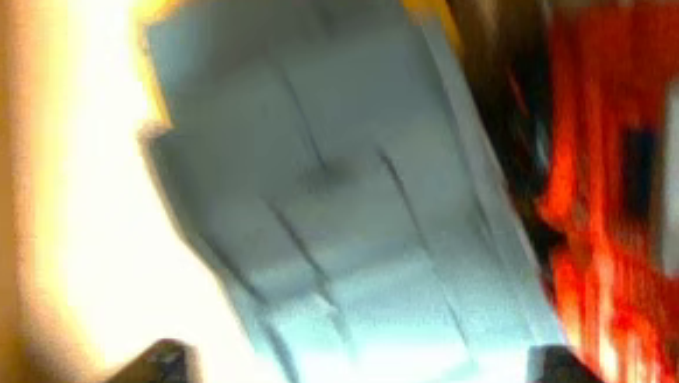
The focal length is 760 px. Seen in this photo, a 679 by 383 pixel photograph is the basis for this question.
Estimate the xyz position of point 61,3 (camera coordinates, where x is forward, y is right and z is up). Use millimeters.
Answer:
(177, -66, 45)

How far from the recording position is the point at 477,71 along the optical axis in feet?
0.572

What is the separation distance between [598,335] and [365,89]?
0.217 feet

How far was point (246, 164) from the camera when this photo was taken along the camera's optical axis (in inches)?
4.14

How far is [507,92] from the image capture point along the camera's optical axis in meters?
0.169

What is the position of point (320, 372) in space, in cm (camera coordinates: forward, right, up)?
(11.2, -0.3, -2.6)

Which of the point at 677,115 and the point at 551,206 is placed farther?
the point at 551,206

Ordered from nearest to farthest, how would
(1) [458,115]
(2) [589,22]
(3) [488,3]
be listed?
(1) [458,115]
(2) [589,22]
(3) [488,3]

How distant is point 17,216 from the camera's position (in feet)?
0.587

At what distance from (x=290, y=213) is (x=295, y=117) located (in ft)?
0.043

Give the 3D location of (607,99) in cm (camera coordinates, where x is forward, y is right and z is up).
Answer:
(13.1, 4.7, 1.6)

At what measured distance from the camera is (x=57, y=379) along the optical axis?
0.634 ft

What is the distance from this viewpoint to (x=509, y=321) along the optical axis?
0.109 metres

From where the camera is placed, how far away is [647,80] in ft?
0.422

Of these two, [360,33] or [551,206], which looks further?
[551,206]

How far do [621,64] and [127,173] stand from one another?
0.115 metres

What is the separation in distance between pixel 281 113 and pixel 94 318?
0.110 metres

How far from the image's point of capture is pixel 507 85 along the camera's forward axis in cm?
17.0

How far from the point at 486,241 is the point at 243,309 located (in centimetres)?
3.5

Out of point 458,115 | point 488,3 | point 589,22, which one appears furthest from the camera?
point 488,3

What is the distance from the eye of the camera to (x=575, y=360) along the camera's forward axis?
0.089 m

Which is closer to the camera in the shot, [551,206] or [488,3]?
[551,206]
